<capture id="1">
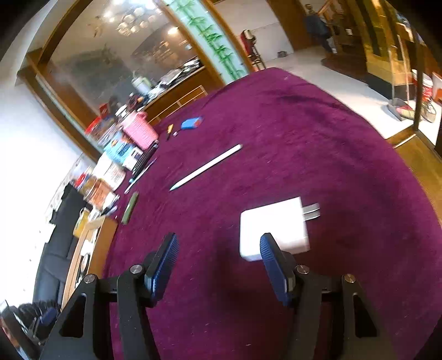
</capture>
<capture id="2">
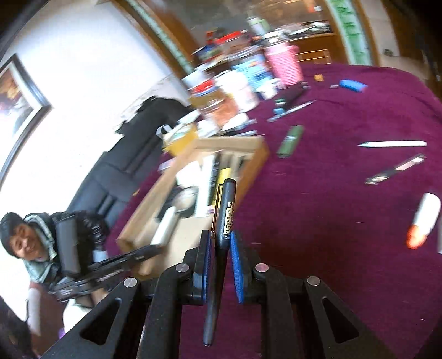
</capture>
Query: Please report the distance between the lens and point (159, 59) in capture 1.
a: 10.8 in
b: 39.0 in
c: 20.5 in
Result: b: 39.0 in
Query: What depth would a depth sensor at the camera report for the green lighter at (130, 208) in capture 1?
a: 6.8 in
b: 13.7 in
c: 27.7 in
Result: b: 13.7 in
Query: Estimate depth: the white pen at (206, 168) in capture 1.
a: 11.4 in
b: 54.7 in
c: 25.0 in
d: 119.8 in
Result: a: 11.4 in
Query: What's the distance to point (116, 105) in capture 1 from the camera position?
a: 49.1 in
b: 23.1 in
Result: a: 49.1 in
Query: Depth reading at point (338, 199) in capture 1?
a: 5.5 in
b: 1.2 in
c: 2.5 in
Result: a: 5.5 in
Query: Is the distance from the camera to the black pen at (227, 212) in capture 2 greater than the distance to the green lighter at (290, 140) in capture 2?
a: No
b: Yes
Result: a: No
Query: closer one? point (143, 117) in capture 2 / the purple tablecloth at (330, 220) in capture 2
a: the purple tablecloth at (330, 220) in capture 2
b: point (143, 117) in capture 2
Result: a: the purple tablecloth at (330, 220) in capture 2
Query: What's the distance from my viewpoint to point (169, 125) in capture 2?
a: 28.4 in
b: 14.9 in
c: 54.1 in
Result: c: 54.1 in
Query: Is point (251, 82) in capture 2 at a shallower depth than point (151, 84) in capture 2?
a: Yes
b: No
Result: a: Yes
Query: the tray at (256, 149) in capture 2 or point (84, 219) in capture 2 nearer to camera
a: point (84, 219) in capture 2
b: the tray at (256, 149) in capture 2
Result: b: the tray at (256, 149) in capture 2
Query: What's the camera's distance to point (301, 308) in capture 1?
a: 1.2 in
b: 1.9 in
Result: b: 1.9 in
